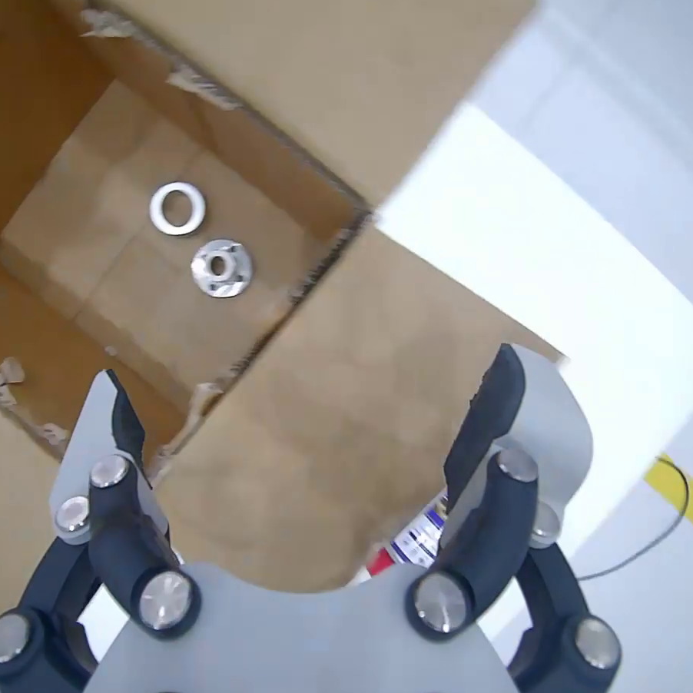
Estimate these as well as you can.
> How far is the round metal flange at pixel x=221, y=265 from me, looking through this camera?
367 mm.
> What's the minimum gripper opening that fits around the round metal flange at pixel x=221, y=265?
57 mm.
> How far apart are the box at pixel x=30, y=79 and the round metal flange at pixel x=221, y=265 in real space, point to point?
221 mm.
